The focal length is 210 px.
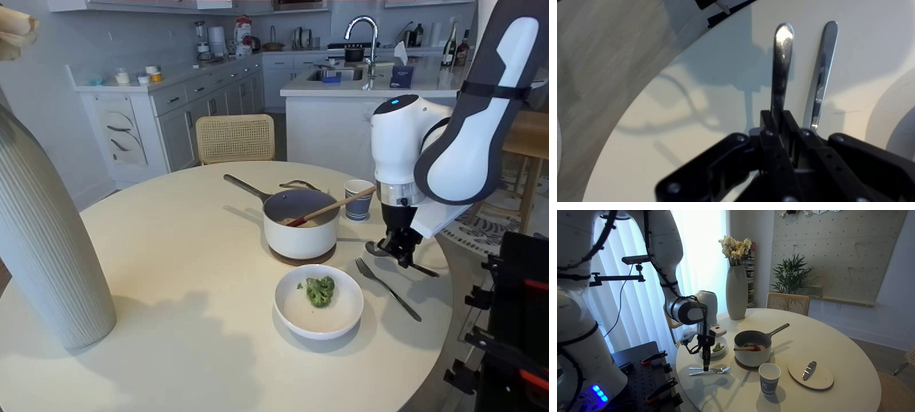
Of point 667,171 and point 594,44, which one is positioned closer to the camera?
point 667,171

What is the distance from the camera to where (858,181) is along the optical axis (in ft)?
0.258

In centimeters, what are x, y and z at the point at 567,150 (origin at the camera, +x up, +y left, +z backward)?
(-31.7, 110.7, -133.8)

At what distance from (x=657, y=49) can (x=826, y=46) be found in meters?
1.031

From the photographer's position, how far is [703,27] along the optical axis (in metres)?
1.005

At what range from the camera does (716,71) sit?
0.778 ft

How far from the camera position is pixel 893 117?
0.214 metres

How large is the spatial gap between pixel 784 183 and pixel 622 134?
26.9cm

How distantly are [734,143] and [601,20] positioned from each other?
129.7cm

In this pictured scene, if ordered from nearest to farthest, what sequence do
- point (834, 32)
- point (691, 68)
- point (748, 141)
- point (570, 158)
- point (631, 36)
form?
point (748, 141) < point (834, 32) < point (691, 68) < point (631, 36) < point (570, 158)

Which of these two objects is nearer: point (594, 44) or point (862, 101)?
point (862, 101)

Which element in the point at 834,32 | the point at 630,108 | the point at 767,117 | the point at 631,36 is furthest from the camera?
the point at 631,36

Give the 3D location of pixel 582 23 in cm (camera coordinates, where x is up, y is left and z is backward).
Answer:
(42.3, 84.3, -111.4)

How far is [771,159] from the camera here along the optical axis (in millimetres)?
95

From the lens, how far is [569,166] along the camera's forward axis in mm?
1368

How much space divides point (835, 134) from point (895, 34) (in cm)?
14.5

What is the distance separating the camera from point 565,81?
1.218 m

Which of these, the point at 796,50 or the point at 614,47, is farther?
the point at 614,47

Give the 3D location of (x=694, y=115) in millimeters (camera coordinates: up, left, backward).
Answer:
(-17, 54, -255)

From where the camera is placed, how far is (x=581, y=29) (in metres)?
1.123

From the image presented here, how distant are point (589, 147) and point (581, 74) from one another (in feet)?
1.541

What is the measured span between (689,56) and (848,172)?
0.203 metres

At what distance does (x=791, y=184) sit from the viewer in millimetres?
77
